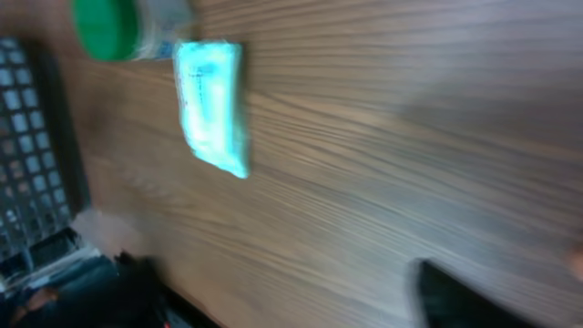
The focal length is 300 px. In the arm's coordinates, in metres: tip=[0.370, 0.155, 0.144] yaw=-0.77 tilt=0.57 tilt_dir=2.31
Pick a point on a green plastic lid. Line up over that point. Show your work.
Green plastic lid: pixel (106, 17)
Where the gripper would land: (403, 143)
Error right in the picture ~ -0.221 m
Error up in the picture ~ 0.085 m
Picture right, in the arm's axes = (cos(yaw), sin(yaw)) = (cos(-0.77), sin(-0.77)) = (0.718, -0.696)
Picture up, in the arm's axes = (-sin(yaw), cos(yaw)) = (0.696, 0.718)
Move = error right * picture right + error up * picture up = -0.221 * (0.718, -0.696) + 0.085 * (0.696, 0.718) = (-0.100, 0.215) m
New position = tip + move = (0.370, 0.155) + (-0.100, 0.215) = (0.270, 0.370) m
Length of the move = sqrt((-0.100)**2 + 0.215**2) = 0.237 m
Lined up before moving (within 0.02 m)? 0.237 >= 0.02, so no
